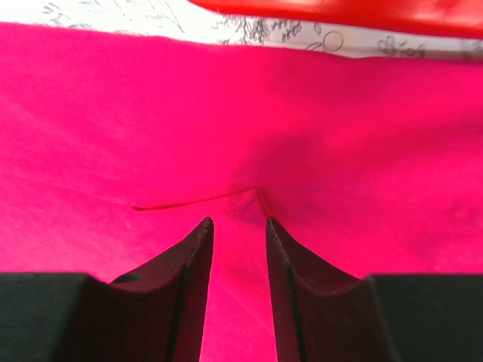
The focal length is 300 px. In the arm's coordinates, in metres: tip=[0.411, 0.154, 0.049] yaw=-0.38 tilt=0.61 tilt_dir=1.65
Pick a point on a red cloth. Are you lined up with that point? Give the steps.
Red cloth: at (359, 151)
Going straight down, the gripper lands at: (255, 200)
Error right in the picture ~ 0.054 m
Error up in the picture ~ 0.034 m
Picture right, in the arm's axes = (cos(yaw), sin(yaw)) = (cos(-0.38), sin(-0.38)) = (0.929, -0.371)
Picture up, in the arm's axes = (-sin(yaw), cos(yaw)) = (0.371, 0.929)
Move = error right * picture right + error up * picture up = 0.054 * (0.929, -0.371) + 0.034 * (0.371, 0.929) = (0.063, 0.012) m
Goal = tip + move = (0.411, 0.154) + (0.063, 0.012) = (0.474, 0.166) m
Length of the move = sqrt(0.063**2 + 0.012**2) = 0.064 m
Lined up (within 0.02 m)? 0.064 >= 0.02, so no
